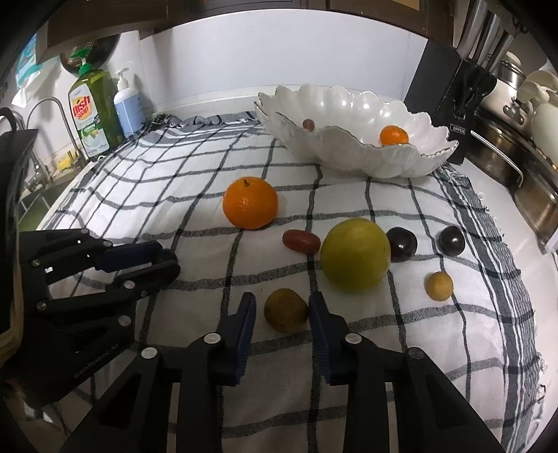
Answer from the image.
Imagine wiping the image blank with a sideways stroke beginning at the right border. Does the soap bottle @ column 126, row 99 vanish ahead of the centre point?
no

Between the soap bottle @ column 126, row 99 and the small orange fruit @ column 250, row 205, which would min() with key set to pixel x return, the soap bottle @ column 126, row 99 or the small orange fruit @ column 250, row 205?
the soap bottle

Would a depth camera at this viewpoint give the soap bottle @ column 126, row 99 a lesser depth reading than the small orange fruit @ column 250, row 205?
no

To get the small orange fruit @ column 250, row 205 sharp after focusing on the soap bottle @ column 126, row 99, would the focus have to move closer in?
yes

